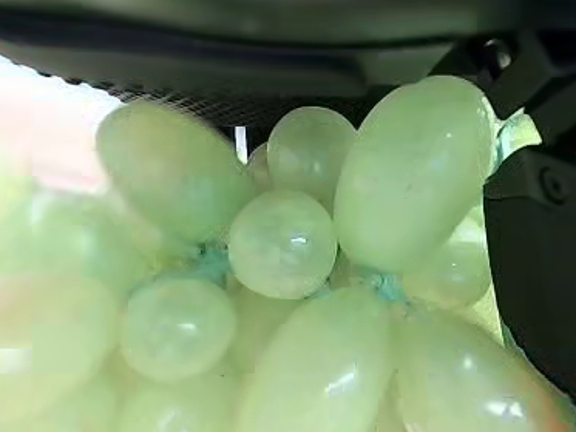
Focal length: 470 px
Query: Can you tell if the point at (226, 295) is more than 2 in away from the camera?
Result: yes
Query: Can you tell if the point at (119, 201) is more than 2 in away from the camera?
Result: yes
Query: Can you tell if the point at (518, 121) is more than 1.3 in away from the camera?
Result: yes
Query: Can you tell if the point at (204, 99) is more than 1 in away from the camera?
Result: yes
